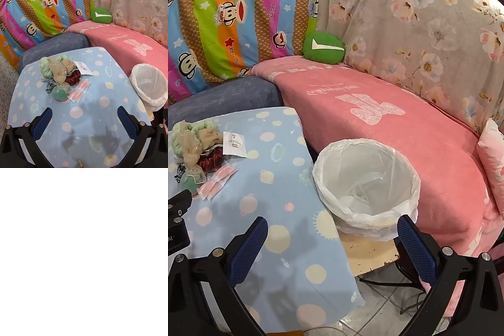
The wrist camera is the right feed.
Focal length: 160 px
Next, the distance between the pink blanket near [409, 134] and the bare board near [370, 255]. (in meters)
0.436 meters
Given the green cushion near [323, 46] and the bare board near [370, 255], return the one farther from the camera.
the green cushion
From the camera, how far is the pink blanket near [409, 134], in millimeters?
508 millimeters
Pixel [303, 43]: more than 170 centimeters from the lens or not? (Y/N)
N
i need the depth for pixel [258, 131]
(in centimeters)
44.9 centimeters
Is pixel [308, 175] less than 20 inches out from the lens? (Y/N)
Y
